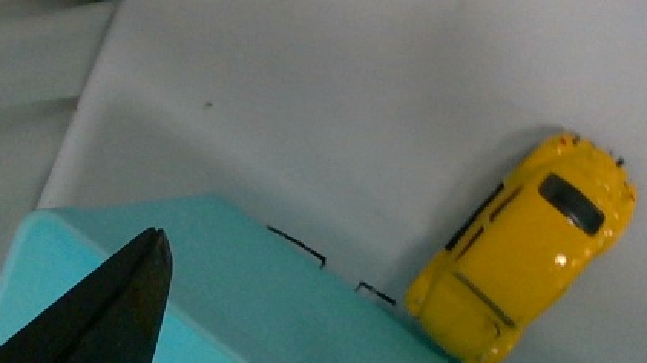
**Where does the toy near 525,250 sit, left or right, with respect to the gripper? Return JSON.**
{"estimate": "right"}

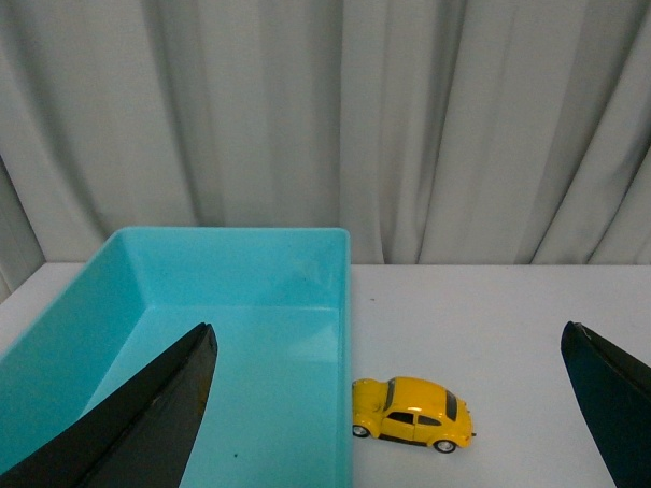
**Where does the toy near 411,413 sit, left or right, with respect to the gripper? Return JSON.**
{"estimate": "right"}

